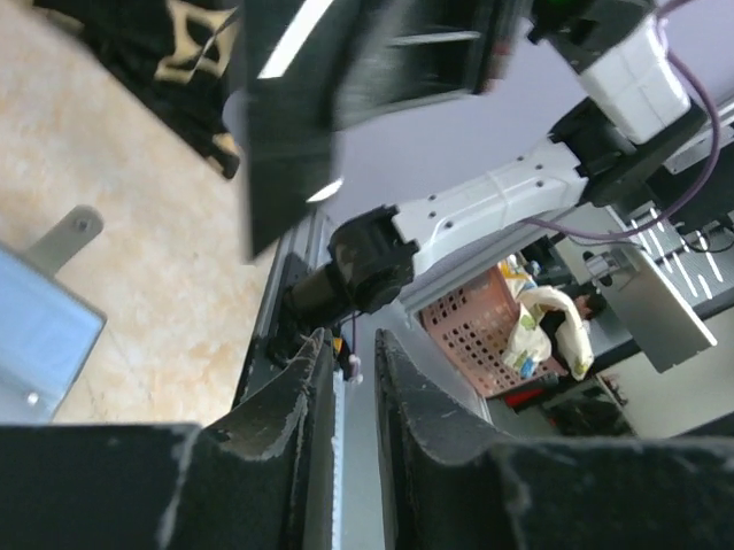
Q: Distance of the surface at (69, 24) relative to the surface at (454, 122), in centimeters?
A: 51.9 centimeters.
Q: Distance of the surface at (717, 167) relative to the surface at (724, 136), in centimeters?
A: 5.4 centimeters.
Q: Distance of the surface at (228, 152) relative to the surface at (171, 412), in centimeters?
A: 38.9 centimeters.
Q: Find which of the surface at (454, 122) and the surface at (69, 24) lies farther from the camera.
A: The surface at (454, 122).
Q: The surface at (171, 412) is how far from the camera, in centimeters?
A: 33.7 centimeters.
